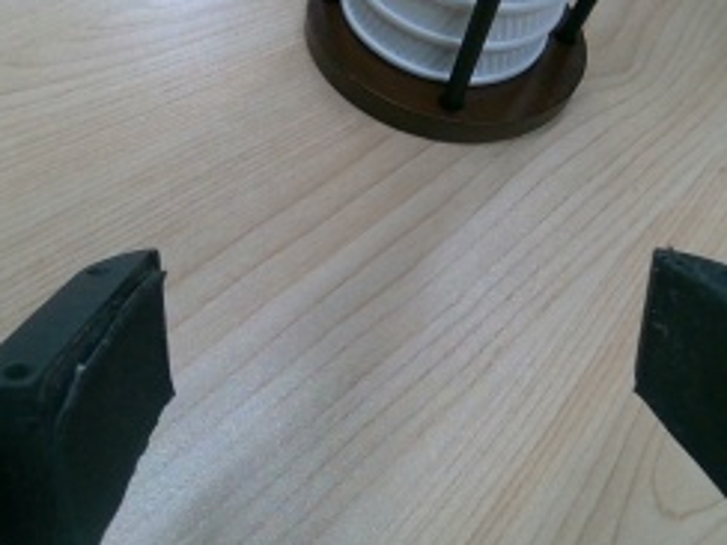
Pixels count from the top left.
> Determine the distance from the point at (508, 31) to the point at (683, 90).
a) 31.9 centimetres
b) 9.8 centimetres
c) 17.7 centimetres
b
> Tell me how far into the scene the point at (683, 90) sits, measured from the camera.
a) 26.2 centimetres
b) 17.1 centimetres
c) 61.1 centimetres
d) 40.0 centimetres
a
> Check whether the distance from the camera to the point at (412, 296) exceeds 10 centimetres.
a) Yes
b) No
a
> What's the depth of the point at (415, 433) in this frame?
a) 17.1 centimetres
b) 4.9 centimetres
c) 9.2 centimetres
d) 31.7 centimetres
a
